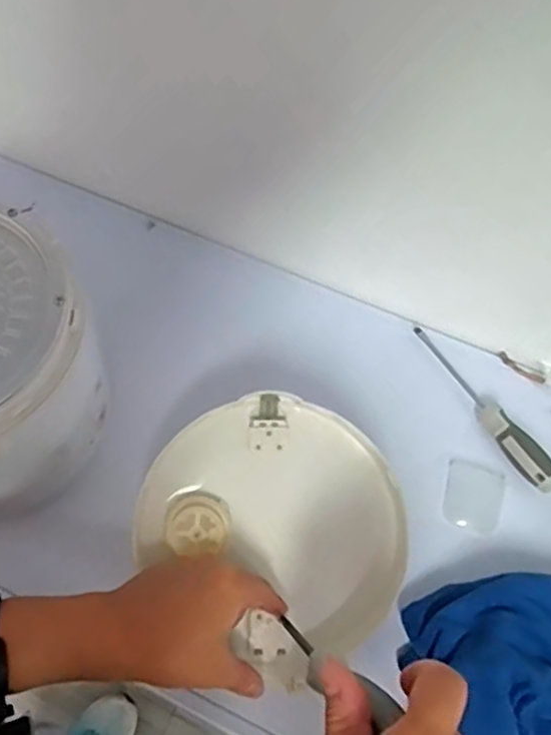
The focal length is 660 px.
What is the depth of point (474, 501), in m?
0.583
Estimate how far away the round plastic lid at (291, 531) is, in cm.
51.4
